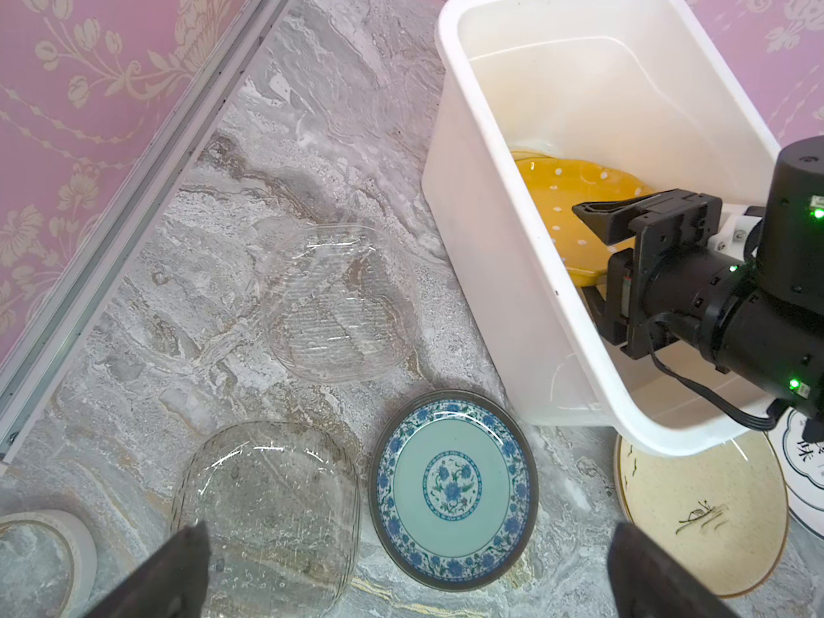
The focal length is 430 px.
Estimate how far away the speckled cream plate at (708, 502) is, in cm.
40.8
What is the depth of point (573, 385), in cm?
30.2
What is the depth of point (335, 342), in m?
0.40
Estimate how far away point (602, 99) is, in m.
0.44
